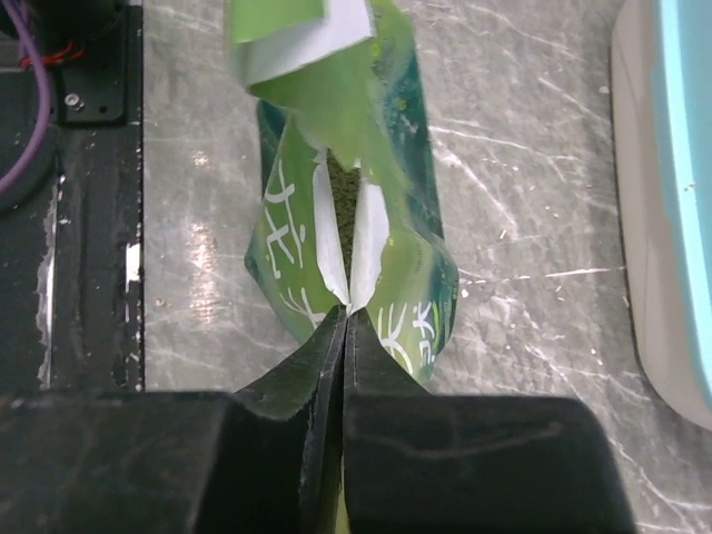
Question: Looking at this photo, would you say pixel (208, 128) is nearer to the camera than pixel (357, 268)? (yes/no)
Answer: No

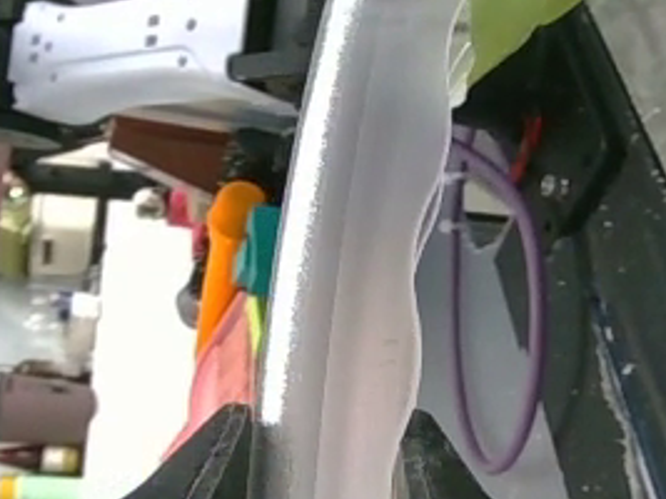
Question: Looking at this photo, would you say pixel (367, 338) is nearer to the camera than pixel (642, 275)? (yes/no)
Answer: Yes

